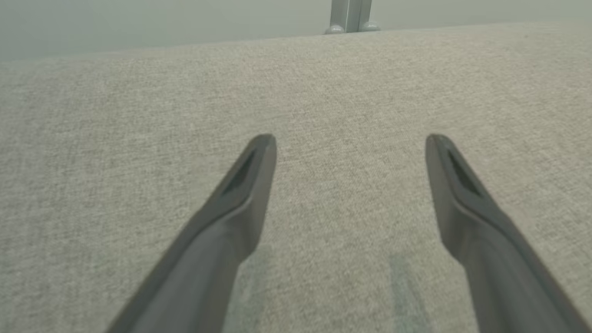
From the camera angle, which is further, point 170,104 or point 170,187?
point 170,104

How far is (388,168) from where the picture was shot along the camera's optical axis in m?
0.160

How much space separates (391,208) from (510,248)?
0.076m

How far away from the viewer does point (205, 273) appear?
0.239 ft

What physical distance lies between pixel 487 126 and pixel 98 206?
0.179 metres

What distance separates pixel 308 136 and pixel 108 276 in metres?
0.094

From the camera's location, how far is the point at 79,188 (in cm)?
15.2

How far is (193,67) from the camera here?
0.237 m

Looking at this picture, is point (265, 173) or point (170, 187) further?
point (170, 187)

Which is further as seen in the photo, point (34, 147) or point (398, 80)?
point (398, 80)

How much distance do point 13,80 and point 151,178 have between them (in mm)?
137

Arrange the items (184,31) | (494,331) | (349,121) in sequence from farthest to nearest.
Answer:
(184,31)
(349,121)
(494,331)

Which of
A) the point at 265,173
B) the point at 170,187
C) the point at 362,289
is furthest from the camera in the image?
the point at 170,187

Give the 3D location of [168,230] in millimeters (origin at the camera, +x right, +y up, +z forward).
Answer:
(-43, -22, 137)

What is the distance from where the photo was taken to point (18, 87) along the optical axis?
0.705ft

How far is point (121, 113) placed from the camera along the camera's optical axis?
0.190 metres

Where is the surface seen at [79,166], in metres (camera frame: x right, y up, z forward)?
(-0.087, 0.000, 0.161)

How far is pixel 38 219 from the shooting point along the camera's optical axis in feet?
0.461

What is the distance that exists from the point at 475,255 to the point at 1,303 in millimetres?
130

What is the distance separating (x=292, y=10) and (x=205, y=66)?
38.6cm

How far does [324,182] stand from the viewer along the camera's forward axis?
0.154m

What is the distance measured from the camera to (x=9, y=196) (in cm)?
14.9

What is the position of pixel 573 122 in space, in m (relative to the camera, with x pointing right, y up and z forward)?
(0.154, 0.024, 0.189)
